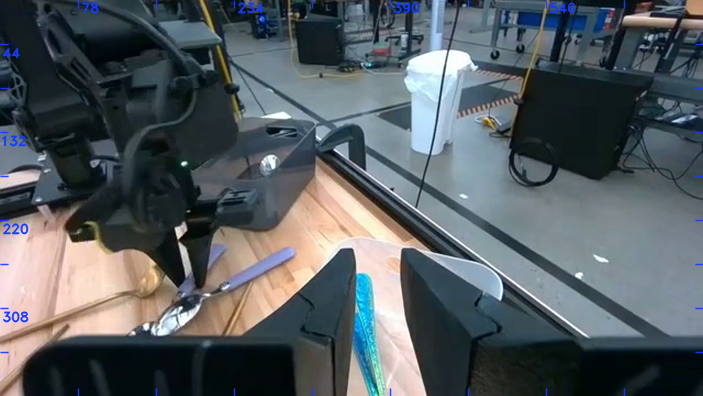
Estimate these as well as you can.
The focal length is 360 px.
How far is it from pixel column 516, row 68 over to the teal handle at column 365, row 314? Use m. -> They're about 3.96 m apart.
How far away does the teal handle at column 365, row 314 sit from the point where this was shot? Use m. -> 0.30 m, roughly.
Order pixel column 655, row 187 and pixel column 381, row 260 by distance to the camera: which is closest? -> Pixel column 381, row 260 is the nearer one.
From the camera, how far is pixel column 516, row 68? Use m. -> Maybe 3.60 m.
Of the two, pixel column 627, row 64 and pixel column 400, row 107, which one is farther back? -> I'd go with pixel column 400, row 107.
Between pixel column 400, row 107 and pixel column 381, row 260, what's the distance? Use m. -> Around 3.02 m, point to point.
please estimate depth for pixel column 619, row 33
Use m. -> Depth: 2.19 m.
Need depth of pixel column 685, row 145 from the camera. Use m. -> Somewhere near 2.32 m.
